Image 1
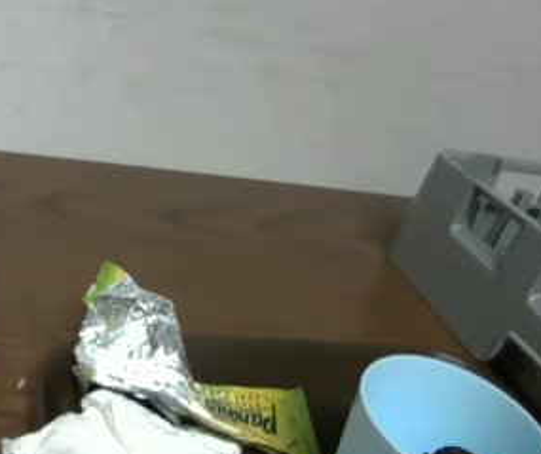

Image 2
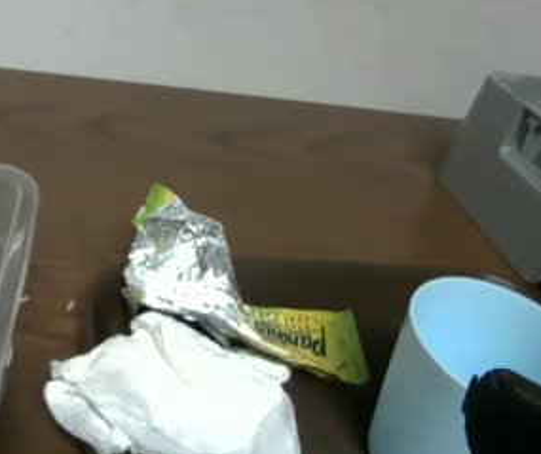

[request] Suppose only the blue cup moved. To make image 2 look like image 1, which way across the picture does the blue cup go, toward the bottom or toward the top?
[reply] toward the bottom
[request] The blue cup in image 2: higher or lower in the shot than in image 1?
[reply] higher
